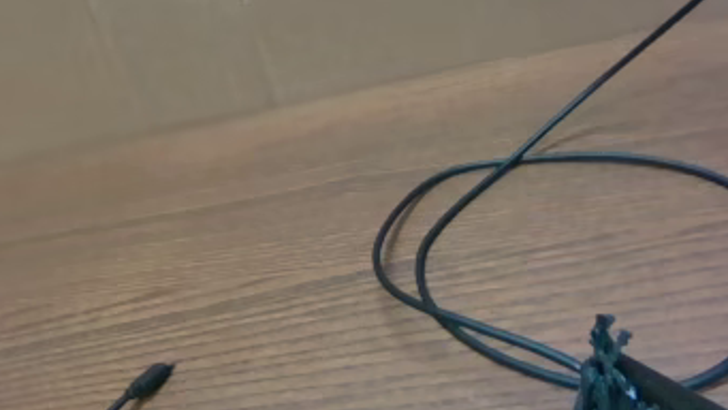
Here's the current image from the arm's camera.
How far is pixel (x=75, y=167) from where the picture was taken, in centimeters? Measured from the camera, pixel (x=75, y=167) is 65.2 cm away.
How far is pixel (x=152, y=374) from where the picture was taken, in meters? The depth of pixel (x=152, y=374) is 0.372 m.
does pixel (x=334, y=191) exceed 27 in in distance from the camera no
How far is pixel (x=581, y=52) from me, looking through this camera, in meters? The distance between the lens and pixel (x=581, y=52) is 0.591 m.
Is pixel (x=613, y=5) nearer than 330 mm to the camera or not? no
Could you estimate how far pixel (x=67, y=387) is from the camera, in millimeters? Pixel (x=67, y=387) has a depth from the camera of 388 mm.
